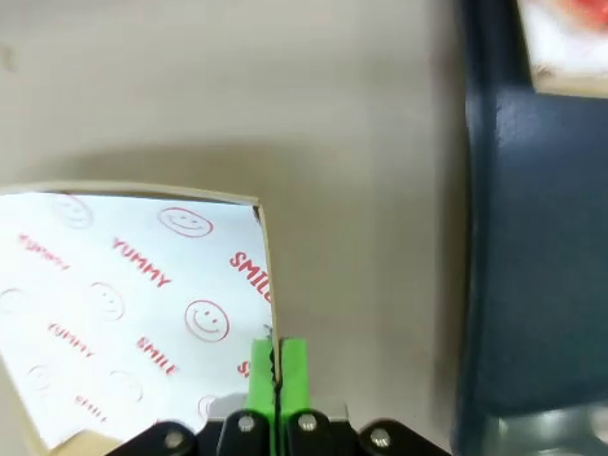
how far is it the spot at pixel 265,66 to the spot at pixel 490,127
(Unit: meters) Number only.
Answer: 0.107
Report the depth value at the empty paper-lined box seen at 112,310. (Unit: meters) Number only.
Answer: 0.158
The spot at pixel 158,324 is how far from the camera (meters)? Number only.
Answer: 0.158
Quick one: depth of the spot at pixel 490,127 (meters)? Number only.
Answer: 0.203
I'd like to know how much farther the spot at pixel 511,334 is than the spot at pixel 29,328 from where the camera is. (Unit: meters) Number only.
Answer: 0.067
